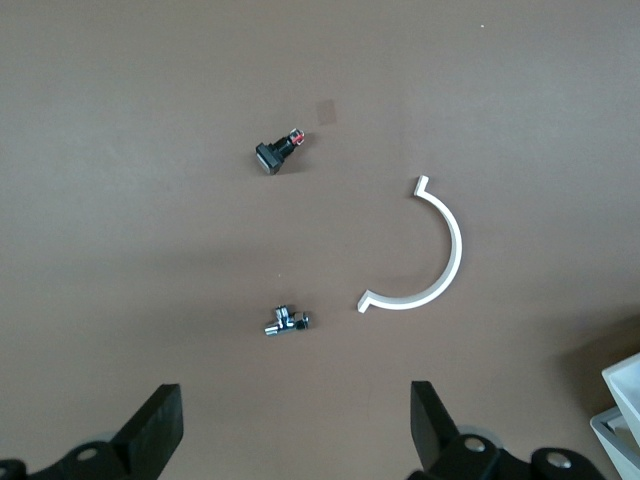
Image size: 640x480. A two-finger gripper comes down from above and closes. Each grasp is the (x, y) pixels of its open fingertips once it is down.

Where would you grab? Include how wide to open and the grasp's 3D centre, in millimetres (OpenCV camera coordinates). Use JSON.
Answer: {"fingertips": [[437, 266], [458, 276]], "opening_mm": 31, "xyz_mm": [167, 36, 515]}

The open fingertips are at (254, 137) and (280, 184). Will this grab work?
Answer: Yes

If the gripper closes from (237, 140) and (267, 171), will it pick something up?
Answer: No

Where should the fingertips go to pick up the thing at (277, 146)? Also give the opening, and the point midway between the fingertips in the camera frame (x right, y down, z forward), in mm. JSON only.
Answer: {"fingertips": [[264, 135], [292, 167]], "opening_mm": 55, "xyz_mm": [-58, -121, 502]}

